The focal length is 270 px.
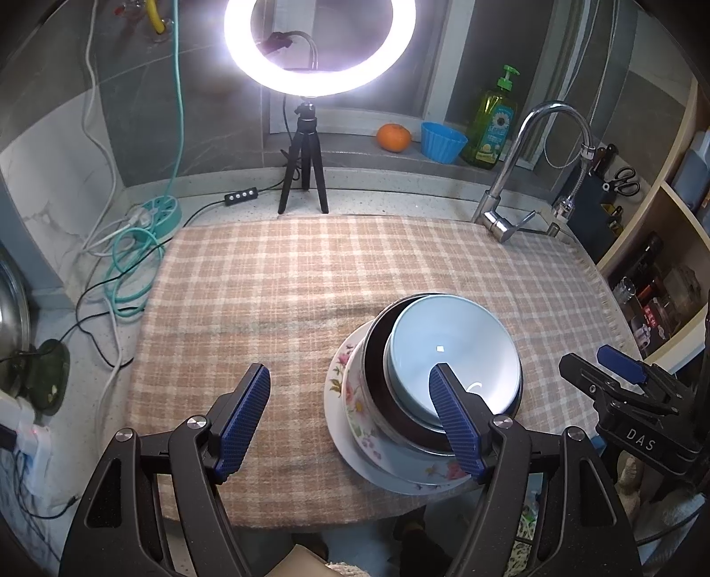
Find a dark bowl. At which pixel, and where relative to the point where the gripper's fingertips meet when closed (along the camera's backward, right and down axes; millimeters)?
(377, 391), offset (-54, 20, 34)

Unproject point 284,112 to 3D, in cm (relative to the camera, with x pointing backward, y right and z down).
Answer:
(-50.2, -14.8, -41.1)

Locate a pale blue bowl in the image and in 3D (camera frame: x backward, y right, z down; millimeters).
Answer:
[452, 350], at (-208, 83, 45)

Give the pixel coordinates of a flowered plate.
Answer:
(350,399)

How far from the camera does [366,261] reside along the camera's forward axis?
394 millimetres

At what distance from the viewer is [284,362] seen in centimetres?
29.0

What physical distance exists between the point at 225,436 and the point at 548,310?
505mm

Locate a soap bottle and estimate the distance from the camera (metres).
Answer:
(490,124), 0.473 metres

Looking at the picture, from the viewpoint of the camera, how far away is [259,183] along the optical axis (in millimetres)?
518

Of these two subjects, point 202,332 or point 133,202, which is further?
point 133,202

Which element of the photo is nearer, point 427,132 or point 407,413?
point 407,413

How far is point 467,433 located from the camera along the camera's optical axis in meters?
0.074

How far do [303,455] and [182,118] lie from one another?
0.474 metres

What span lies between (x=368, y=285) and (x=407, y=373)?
0.202 meters

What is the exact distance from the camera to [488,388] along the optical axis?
7.16 inches

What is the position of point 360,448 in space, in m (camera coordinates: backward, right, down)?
(-0.201, 0.009, 0.127)

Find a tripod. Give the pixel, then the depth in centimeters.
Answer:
(306, 177), 50.6 centimeters

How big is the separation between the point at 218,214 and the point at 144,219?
152mm

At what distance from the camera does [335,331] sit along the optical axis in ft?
1.054

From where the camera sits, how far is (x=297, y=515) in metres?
0.196

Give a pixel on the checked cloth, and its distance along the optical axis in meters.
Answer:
[289,284], 0.351 meters

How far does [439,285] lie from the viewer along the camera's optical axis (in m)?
0.379

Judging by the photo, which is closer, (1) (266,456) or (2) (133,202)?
(1) (266,456)
